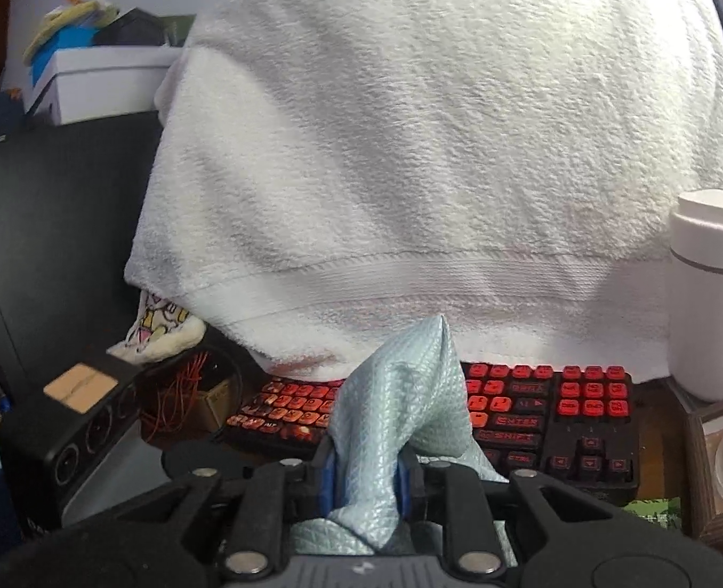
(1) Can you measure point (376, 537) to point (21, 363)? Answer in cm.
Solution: Roughly 41.4 cm in a straight line.
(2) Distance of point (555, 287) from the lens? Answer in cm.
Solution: I'd say 32.0 cm.
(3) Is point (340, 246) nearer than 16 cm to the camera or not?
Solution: no
